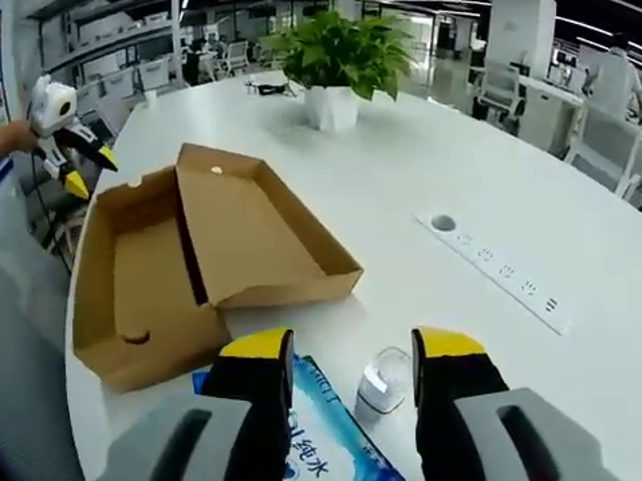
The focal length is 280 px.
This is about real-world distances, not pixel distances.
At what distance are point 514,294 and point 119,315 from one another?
51.7 centimetres

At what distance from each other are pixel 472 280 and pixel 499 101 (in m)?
3.063

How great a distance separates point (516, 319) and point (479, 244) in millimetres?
138

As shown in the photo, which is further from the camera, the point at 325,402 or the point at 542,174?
the point at 542,174

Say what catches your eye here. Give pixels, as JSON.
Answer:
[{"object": "blue soft pack", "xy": [325, 460]}, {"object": "clear jar", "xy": [385, 382]}]

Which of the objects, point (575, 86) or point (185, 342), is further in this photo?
point (575, 86)

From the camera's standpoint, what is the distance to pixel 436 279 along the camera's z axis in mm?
338

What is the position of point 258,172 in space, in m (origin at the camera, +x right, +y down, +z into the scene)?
(-0.114, -0.120, 0.488)

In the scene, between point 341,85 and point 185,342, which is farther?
point 341,85

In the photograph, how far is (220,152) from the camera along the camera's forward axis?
1.440ft

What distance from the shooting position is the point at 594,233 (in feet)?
1.184

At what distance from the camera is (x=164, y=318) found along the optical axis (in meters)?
0.302

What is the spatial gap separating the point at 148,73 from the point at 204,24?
189.51 inches

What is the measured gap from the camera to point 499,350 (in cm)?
25.2

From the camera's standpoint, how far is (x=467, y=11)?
3.866 m

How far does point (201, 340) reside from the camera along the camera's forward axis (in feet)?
0.757

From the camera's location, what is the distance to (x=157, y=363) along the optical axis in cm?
22.0

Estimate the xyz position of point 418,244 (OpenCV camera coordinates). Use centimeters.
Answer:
(13.8, 0.7, 38.6)
